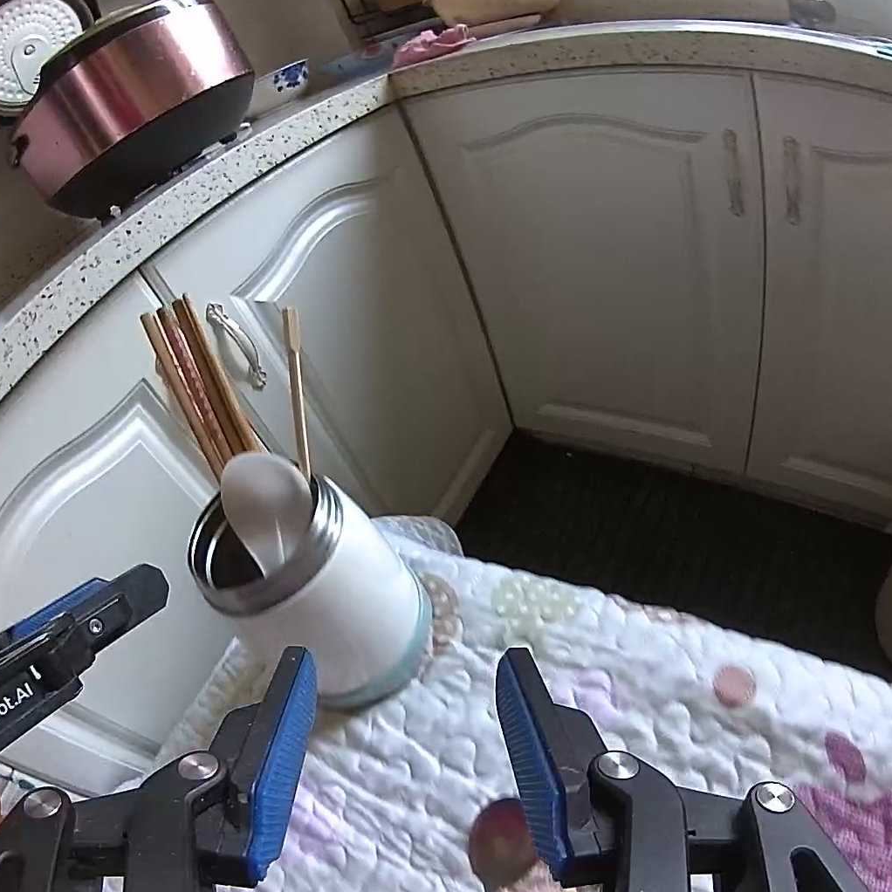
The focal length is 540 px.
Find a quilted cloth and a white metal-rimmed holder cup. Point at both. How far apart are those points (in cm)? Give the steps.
Quilted cloth: at (710, 693), depth: about 23.7 cm
White metal-rimmed holder cup: at (346, 599), depth: about 25.9 cm
Difference in the image plane: about 19.4 cm
Depth difference = 25.9 - 23.7 = 2.2 cm
Distance = sqrt(difference in the image plane^2 + depth difference^2) = sqrt(19.4^2 + 2.2^2) = 19.5 cm
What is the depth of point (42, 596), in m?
0.404
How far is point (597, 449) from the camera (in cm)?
97.1
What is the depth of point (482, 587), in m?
0.336
